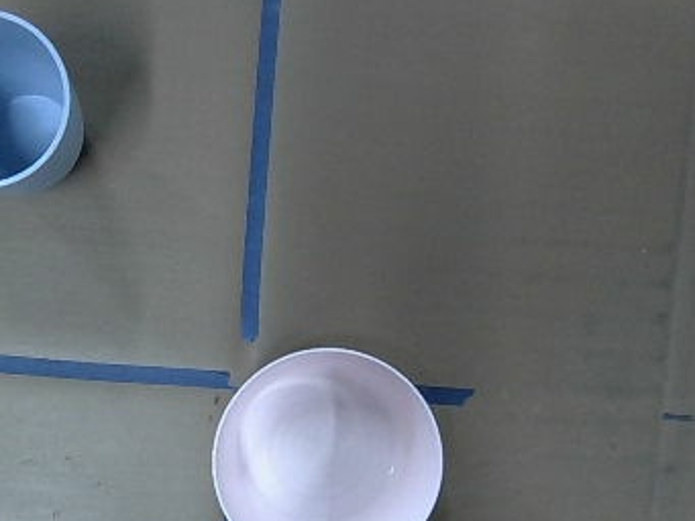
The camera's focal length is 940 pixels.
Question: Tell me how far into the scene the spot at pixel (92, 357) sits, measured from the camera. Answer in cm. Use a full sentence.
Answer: The depth of the spot at pixel (92, 357) is 51.4 centimeters.

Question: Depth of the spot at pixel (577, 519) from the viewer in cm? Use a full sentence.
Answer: The depth at the spot at pixel (577, 519) is 54.1 centimeters.

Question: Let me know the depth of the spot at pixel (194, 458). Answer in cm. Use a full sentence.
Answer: The spot at pixel (194, 458) is at a depth of 51.8 centimeters.

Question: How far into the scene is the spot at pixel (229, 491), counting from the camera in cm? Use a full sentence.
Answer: In this image, the depth of the spot at pixel (229, 491) is roughly 49.0 centimeters.

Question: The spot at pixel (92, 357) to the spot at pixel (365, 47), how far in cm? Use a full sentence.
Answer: As the crow flies, the spot at pixel (92, 357) to the spot at pixel (365, 47) is 22.8 centimeters.

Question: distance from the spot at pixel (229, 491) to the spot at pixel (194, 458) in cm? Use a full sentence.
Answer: The spot at pixel (194, 458) lies at a distance from the spot at pixel (229, 491) of about 3.8 centimeters.

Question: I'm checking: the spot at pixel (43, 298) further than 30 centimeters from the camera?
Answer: Yes

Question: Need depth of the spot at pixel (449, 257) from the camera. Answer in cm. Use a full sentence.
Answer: The distance between the camera and the spot at pixel (449, 257) comes out to 53.8 centimeters.

